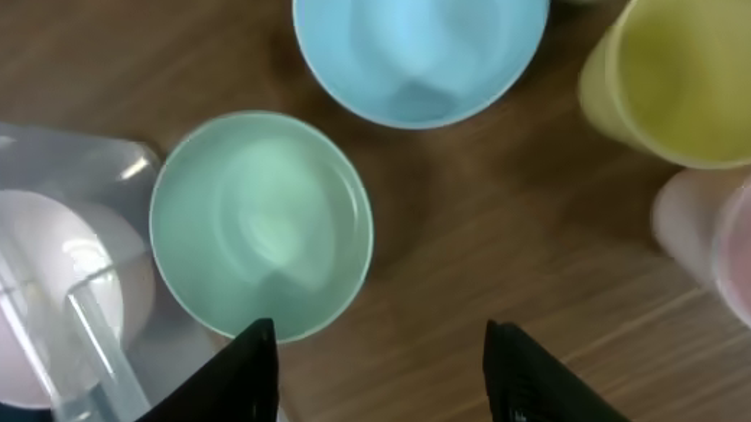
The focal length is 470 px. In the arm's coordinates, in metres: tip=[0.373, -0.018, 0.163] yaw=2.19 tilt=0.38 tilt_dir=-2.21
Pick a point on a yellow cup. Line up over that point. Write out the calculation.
Yellow cup: at (722, 48)
Where the gripper would land: (432, 208)
Gap right in the picture ≈ 0.135 m
Gap up in the picture ≈ 0.083 m
Picture right, in the arm's axes = (cos(yaw), sin(yaw)) = (cos(2.19), sin(2.19)) = (-0.580, 0.814)
Picture up, in the arm's axes = (-sin(yaw), cos(yaw)) = (-0.814, -0.580)
Move = gap right · picture right + gap up · picture up = 0.135 · (-0.580, 0.814) + 0.083 · (-0.814, -0.580) = (-0.146, 0.062) m
Target = tip + move = (0.373, -0.018) + (-0.146, 0.062) = (0.227, 0.044) m
Distance to move = √((-0.146)² + 0.062²) = 0.159 m
Lined up before moving (within 0.02 m)? 0.159 ≥ 0.02, so no
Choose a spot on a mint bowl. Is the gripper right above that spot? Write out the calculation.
Mint bowl: at (260, 229)
Where the gripper would land: (432, 208)
Gap right in the picture ≈ -0.101 m
Gap up in the picture ≈ -0.015 m
Picture right, in the arm's axes = (cos(yaw), sin(yaw)) = (cos(2.19), sin(2.19)) = (-0.580, 0.814)
Picture up, in the arm's axes = (-sin(yaw), cos(yaw)) = (-0.814, -0.580)
Move = gap right · picture right + gap up · picture up = -0.101 · (-0.580, 0.814) + (-0.015) · (-0.814, -0.580) = (0.071, -0.074) m
Target = tip + move = (0.373, -0.018) + (0.071, -0.074) = (0.444, -0.092) m
Distance to move = √(0.071² + (-0.074)²) = 0.103 m
Lined up (within 0.02 m)? 0.103 ≥ 0.02, so no
